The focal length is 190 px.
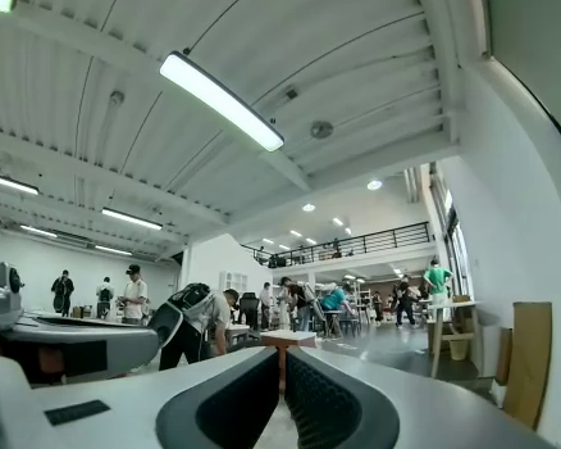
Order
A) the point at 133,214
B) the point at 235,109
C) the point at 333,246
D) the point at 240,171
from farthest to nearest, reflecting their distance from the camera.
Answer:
the point at 333,246 > the point at 133,214 > the point at 240,171 > the point at 235,109

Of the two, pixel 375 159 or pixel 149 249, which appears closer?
pixel 375 159

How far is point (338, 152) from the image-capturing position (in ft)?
7.475

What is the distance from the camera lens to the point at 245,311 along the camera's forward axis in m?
4.107

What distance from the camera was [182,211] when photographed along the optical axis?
352.0 centimetres

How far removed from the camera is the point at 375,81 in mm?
1426

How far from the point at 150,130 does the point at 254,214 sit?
195.2 centimetres

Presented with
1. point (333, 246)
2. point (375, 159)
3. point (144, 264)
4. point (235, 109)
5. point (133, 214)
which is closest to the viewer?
point (235, 109)

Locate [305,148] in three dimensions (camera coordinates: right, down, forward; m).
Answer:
(0.288, -0.891, 2.221)

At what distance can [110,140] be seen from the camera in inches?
70.93

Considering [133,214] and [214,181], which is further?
[133,214]

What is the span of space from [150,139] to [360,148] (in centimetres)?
242.1

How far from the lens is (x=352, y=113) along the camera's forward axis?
1.760 meters

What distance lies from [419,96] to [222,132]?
6.525ft

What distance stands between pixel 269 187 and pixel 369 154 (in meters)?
1.478

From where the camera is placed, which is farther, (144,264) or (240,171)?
(144,264)

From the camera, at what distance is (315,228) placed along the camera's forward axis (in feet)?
17.717

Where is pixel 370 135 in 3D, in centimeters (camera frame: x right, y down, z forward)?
(99.4, -101.0, 200.2)

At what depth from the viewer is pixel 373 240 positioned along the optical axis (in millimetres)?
5321

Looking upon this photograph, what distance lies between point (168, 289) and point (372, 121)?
5301 mm

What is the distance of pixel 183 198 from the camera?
311.4cm

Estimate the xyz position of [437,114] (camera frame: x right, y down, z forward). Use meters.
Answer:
(1.617, -1.195, 1.609)

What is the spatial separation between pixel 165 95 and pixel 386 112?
6.798ft
